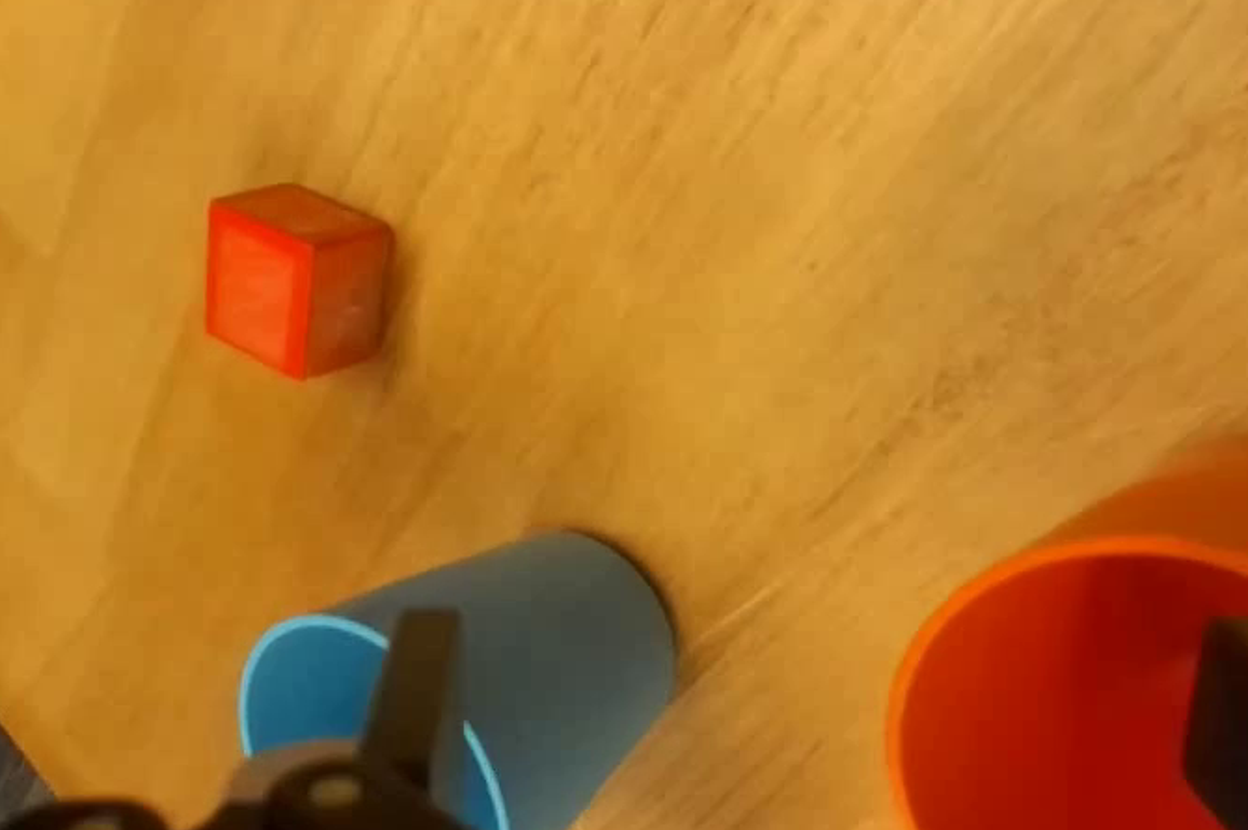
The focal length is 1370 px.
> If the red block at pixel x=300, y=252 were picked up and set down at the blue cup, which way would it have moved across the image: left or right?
Right
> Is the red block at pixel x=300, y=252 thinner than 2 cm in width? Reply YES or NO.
NO
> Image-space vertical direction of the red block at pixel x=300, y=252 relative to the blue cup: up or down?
Up
